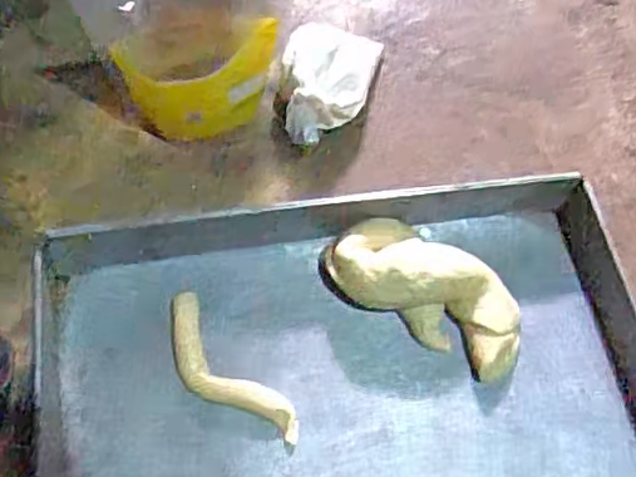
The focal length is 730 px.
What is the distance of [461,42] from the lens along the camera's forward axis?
670mm

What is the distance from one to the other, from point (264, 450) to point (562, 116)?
0.373 meters

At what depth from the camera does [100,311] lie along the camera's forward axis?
0.533 m

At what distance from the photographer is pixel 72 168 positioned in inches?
24.03

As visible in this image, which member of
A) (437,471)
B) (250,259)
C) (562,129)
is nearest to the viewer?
(437,471)

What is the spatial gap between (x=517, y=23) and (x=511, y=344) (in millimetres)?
315

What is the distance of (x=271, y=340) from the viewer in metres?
0.541

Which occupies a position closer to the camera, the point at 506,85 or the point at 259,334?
the point at 259,334

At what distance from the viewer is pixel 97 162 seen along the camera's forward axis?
611mm

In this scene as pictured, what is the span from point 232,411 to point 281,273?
0.109 m

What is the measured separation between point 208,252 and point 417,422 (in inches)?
7.86

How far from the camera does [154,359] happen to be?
1.736 feet

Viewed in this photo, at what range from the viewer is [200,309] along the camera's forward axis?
0.539 metres

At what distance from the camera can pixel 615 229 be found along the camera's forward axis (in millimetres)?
584

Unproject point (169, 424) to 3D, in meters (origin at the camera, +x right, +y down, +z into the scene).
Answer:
(-0.104, 0.130, 0.516)

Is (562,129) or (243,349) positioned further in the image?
(562,129)

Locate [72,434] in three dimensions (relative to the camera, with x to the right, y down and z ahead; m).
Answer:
(-0.168, 0.135, 0.506)

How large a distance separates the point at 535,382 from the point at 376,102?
275 mm

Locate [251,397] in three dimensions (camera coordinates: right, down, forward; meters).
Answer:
(-0.047, 0.112, 0.520)

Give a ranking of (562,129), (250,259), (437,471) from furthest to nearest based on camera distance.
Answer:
(562,129) → (250,259) → (437,471)

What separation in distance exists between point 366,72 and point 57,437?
14.60 inches

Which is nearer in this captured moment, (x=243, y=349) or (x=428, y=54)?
(x=243, y=349)

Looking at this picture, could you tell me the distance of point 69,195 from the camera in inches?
24.10
